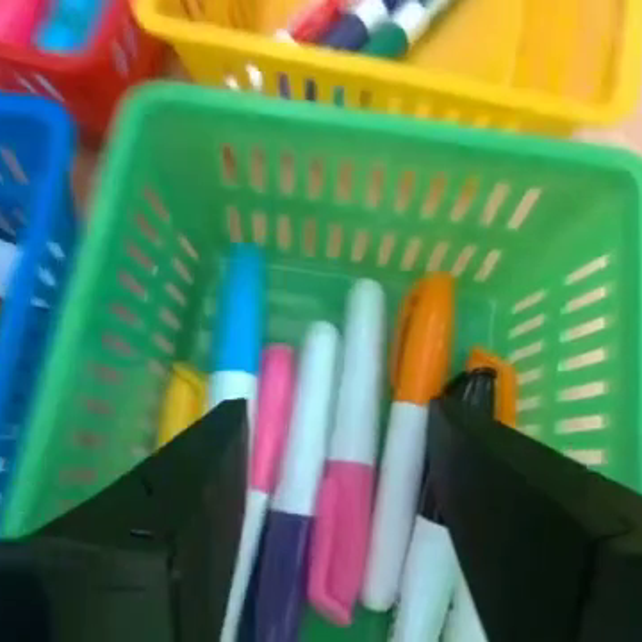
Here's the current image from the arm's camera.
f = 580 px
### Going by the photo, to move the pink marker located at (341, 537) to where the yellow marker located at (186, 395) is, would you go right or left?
left

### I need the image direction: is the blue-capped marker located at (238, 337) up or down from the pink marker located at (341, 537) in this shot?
up

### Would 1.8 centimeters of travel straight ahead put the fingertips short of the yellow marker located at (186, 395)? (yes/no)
yes

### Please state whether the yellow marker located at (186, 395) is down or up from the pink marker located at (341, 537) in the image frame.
up

